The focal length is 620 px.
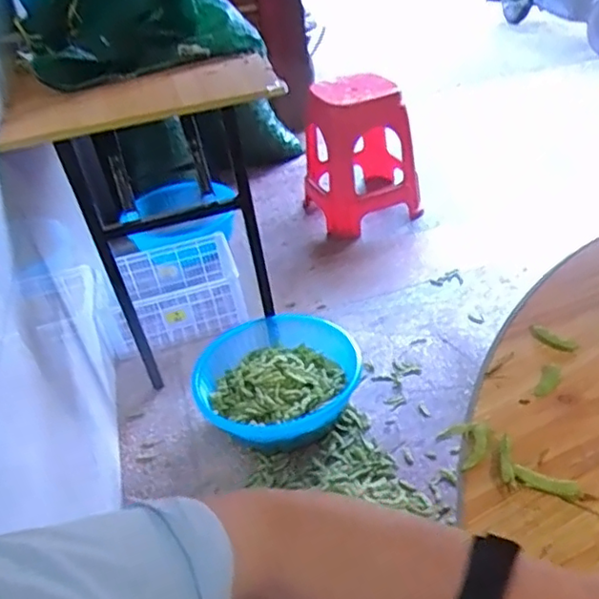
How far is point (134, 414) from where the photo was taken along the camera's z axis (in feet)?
5.62

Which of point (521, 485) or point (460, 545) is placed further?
point (521, 485)

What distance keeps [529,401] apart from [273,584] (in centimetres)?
32.4

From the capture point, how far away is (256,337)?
1690 millimetres

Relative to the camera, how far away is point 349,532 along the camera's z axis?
336mm

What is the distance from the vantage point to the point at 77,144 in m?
1.35

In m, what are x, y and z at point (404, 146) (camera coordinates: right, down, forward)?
(0.378, -0.541, 2.233)

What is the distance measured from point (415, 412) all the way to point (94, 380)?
959 millimetres

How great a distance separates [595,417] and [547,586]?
0.26m

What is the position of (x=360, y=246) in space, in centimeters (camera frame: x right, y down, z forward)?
(22.4, -19.1, 228.2)

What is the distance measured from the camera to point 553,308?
65.5 cm

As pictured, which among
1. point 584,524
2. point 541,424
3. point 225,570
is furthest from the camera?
point 541,424

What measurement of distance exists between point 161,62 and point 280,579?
4.804ft

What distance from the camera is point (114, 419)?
192.8cm

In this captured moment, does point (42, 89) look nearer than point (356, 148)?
Yes

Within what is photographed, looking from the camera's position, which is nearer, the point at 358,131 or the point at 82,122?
the point at 82,122

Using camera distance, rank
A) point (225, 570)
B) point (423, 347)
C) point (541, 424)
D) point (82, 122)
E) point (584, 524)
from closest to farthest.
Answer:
point (225, 570) < point (584, 524) < point (541, 424) < point (82, 122) < point (423, 347)

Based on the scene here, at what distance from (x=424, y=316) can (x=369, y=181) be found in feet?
2.65

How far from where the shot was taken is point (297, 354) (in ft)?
5.45

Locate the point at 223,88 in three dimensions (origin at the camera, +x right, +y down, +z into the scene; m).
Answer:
(-0.180, -0.506, 1.554)

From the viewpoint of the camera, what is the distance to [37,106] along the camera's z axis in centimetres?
137.2

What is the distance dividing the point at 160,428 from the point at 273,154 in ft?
4.56

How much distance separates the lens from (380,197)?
7.441ft
